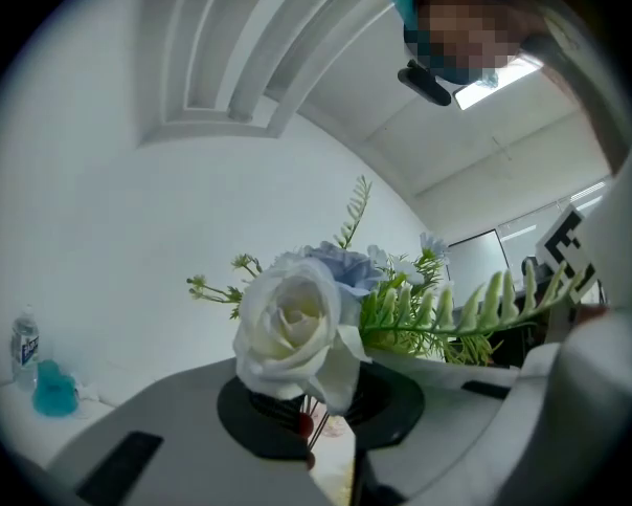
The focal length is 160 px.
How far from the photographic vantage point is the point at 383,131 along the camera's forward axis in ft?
5.454

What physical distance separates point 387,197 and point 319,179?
2.871ft

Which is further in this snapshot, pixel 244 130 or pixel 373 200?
pixel 373 200

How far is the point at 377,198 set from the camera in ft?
4.071

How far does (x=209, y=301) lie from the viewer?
38.2 centimetres

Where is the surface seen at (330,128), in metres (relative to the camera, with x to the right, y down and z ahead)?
(0.171, -1.463, 1.587)

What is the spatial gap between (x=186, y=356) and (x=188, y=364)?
0.021m

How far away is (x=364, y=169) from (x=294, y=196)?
3.154 feet

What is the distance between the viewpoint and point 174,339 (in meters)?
0.291

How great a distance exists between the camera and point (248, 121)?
2.251 ft

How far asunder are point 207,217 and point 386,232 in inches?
43.83

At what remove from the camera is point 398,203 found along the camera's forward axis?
155.1 centimetres

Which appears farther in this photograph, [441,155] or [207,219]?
[441,155]

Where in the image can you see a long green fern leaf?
[476, 309]

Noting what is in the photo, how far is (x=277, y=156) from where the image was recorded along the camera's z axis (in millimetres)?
731

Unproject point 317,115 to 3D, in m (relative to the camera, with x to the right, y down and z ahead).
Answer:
(0.027, -1.585, 1.504)

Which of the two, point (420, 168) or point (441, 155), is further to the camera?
point (420, 168)

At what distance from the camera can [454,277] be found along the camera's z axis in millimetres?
1912

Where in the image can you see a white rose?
(290, 331)
